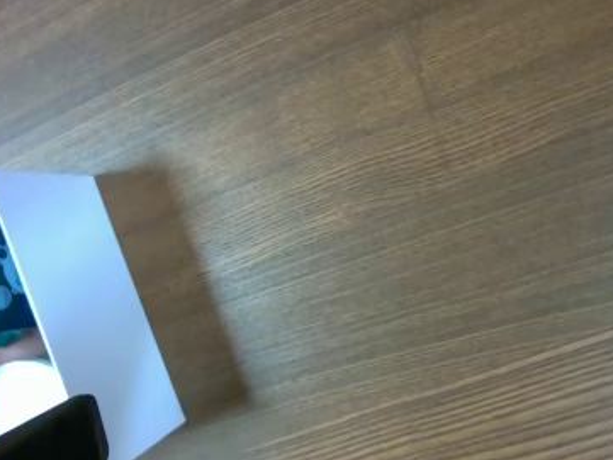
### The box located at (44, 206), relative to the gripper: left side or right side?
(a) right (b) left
b

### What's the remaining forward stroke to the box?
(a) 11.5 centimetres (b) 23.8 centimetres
b

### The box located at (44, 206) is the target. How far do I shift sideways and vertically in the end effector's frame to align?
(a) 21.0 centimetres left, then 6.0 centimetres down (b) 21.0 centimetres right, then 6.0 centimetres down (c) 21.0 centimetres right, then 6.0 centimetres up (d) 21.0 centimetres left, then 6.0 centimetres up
a

